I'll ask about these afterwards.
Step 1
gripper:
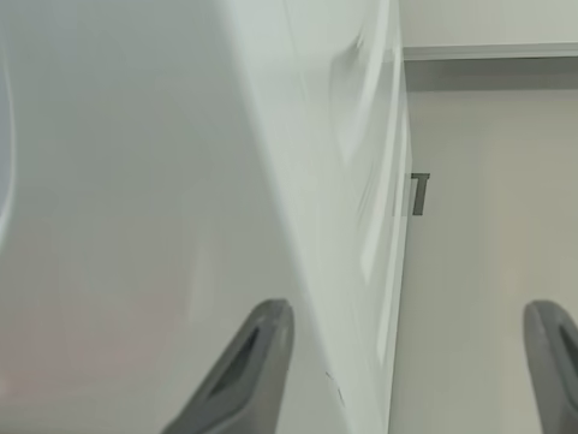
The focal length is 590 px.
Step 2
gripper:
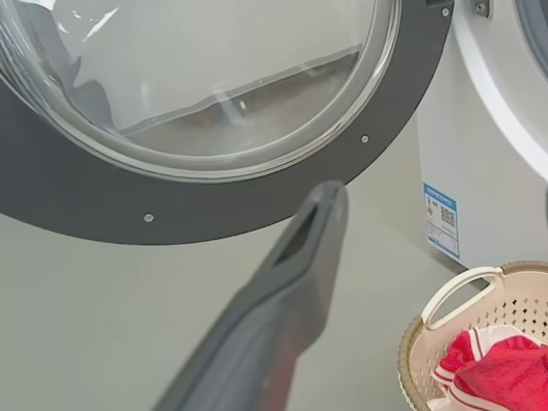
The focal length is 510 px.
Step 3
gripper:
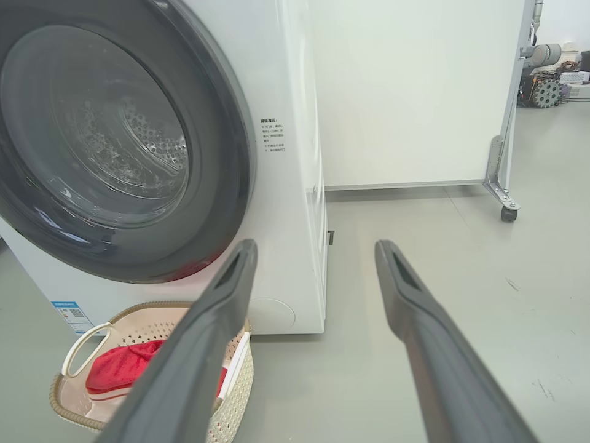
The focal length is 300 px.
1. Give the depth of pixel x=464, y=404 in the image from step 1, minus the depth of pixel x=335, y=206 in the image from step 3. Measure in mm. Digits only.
-698
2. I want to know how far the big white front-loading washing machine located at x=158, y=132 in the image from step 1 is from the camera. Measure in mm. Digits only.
222
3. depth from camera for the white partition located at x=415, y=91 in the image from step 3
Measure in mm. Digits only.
935
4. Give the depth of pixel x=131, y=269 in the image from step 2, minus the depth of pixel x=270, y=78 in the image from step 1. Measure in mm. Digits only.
684
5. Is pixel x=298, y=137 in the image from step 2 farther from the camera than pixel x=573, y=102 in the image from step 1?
no
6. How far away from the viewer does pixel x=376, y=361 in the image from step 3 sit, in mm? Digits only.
574
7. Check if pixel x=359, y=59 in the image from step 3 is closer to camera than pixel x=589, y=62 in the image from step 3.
yes
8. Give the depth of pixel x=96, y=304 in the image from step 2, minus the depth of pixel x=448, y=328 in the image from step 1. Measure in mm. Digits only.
302
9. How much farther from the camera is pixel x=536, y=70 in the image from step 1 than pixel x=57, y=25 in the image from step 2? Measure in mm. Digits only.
524
